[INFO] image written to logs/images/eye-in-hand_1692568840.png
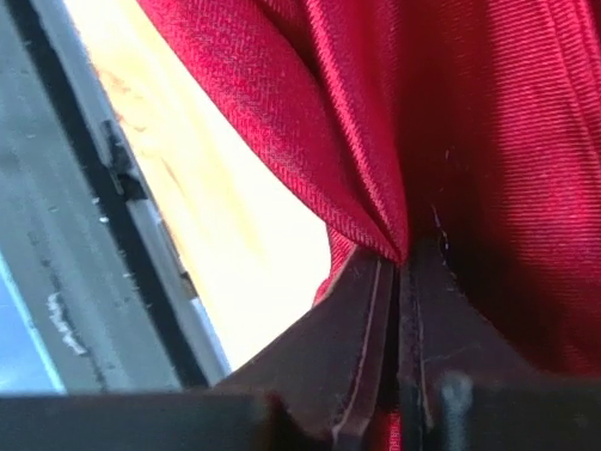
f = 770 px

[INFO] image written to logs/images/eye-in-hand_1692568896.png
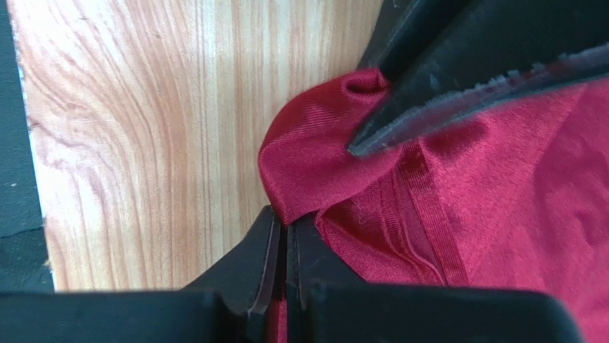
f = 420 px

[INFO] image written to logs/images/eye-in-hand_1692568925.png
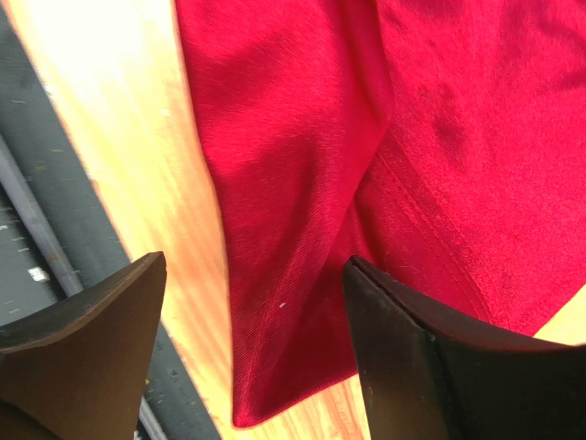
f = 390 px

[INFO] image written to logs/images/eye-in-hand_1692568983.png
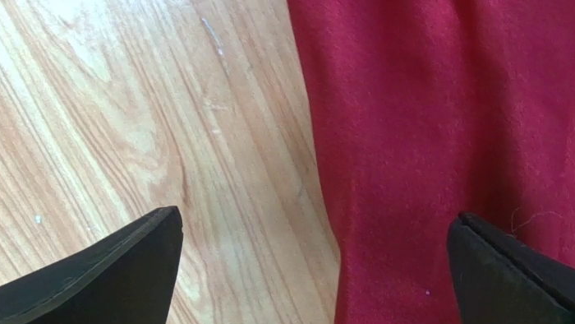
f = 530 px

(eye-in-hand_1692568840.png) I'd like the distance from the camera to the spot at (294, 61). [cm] 12.3
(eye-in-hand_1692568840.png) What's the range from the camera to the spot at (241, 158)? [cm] 19.3
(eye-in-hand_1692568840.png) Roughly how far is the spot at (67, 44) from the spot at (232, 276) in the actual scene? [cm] 10.3
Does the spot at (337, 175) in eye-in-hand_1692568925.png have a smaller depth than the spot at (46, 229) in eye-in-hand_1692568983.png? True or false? True
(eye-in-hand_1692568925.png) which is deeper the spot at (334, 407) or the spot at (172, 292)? spot at (334, 407)
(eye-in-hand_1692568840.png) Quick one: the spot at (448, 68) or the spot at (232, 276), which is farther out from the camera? spot at (232, 276)
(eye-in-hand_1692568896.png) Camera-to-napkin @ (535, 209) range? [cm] 18.4
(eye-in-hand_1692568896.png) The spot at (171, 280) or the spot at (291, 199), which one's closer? spot at (291, 199)
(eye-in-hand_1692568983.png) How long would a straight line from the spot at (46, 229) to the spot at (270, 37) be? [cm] 9.9
